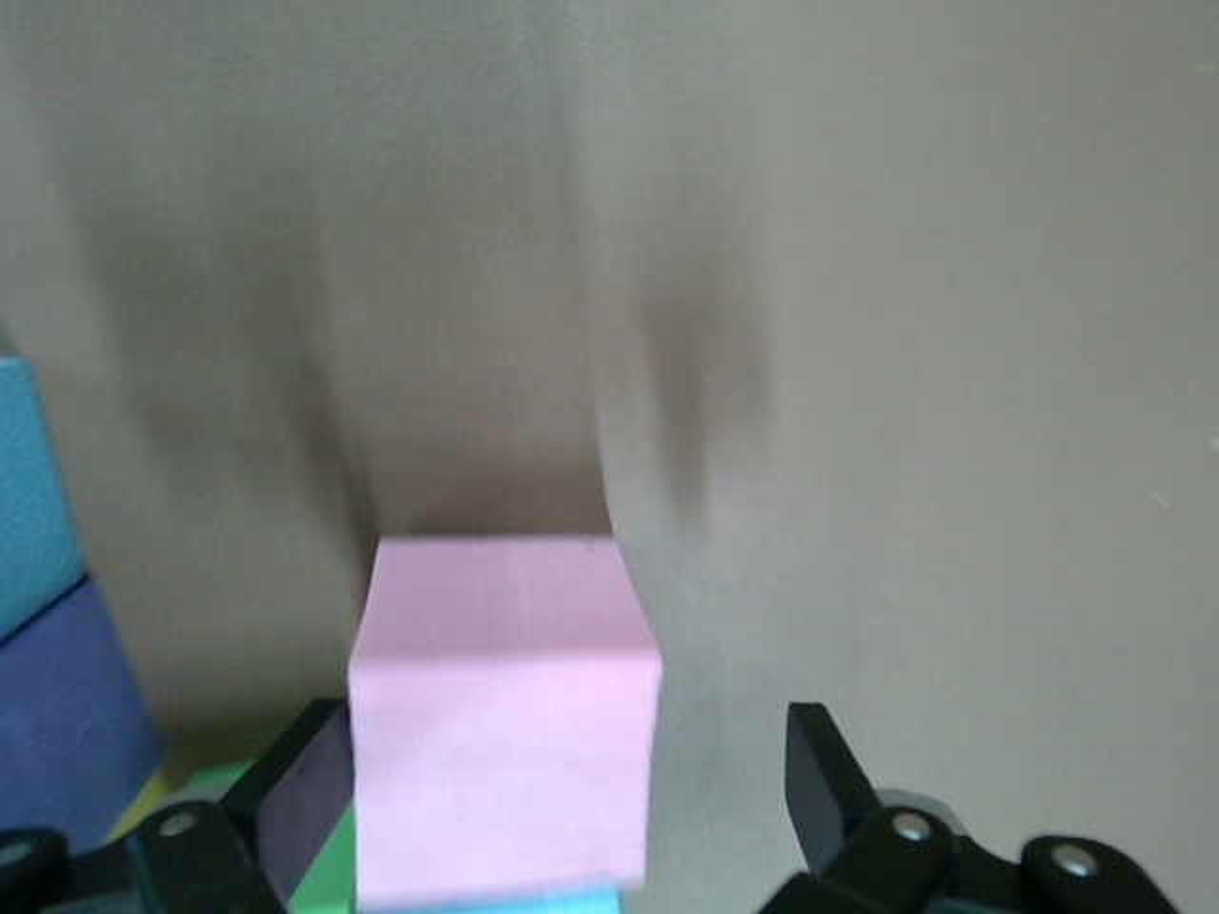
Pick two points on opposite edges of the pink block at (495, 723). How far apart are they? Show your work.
Physical size ≈ 6.0 cm
Endpoints: (351, 727), (654, 720)
Apparent size = √((654 - 351)² + (727 - 720)²) = 303 px
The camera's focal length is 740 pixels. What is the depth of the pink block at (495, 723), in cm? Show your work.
Depth = focal length × physical size / apparent size = 740 × 6.0 / 303 = 14.7 cm
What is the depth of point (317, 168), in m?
0.17
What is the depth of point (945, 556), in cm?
21.3
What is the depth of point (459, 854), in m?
0.15
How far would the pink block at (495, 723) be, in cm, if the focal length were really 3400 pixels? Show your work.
Depth = focal length × physical size / apparent size = 3400 × 6.0 / 303 = 67.3 cm
